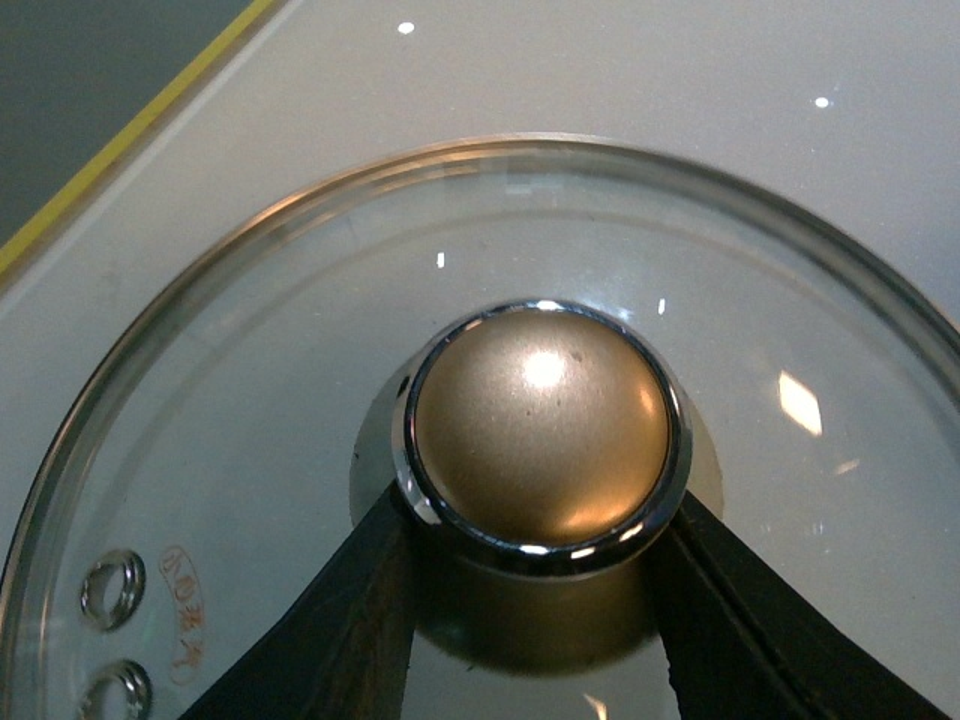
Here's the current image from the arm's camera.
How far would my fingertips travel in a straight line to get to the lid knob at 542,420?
~22 mm
